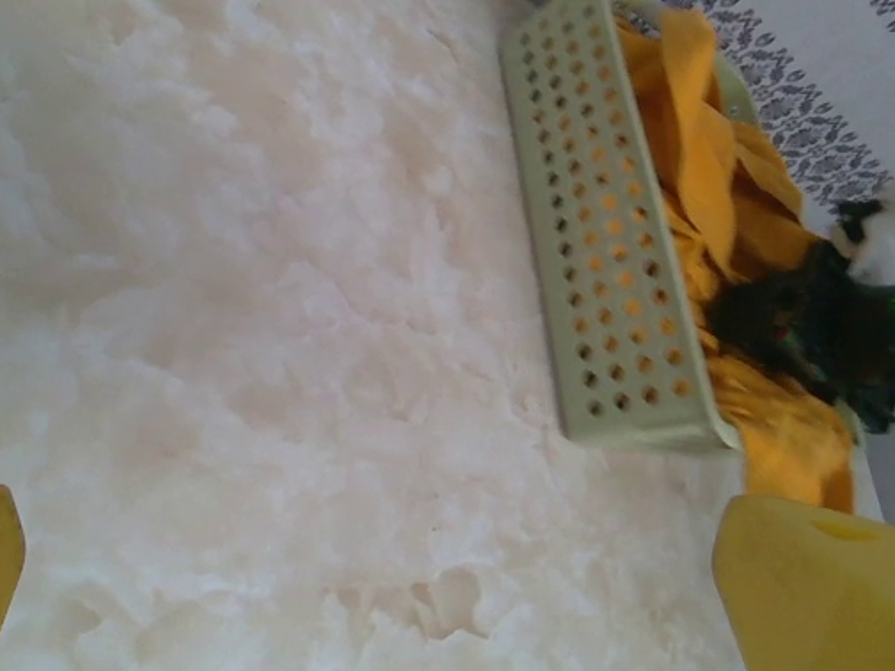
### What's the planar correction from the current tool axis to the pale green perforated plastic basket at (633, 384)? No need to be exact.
Shift 131 millimetres right and 130 millimetres down.

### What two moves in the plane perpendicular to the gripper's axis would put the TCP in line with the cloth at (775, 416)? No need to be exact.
Move the gripper 220 millimetres right and 163 millimetres down.

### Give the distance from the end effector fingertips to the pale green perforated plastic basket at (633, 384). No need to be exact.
It measures 285 millimetres.

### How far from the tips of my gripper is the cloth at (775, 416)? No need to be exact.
About 359 millimetres.

